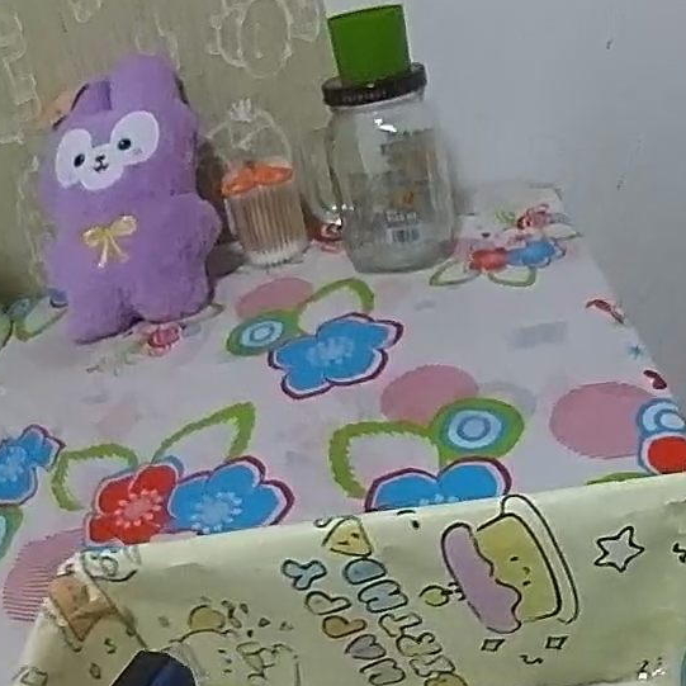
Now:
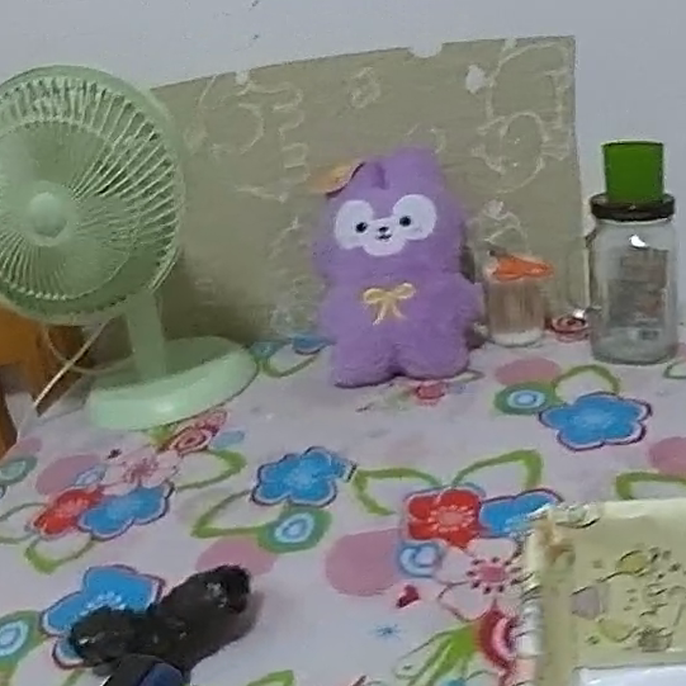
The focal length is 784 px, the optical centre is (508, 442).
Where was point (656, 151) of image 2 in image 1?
[394, 15]
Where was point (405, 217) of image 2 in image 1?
[124, 140]
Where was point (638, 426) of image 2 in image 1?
[379, 356]
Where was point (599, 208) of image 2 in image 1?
[332, 94]
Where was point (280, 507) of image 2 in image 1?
out of view
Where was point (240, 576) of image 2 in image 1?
out of view
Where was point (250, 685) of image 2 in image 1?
out of view
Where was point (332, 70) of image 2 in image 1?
out of view
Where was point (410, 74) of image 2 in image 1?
out of view
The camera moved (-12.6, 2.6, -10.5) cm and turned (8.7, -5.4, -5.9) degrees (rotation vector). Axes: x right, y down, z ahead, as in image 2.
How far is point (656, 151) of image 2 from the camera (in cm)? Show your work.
Match in image 1: (394, 15)
Lens distortion: too large to triangulate
Depth ≈ 59.6 cm
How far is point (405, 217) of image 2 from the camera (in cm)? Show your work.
Match in image 1: (124, 140)
Lens distortion: too large to triangulate
Depth ≈ 66.3 cm
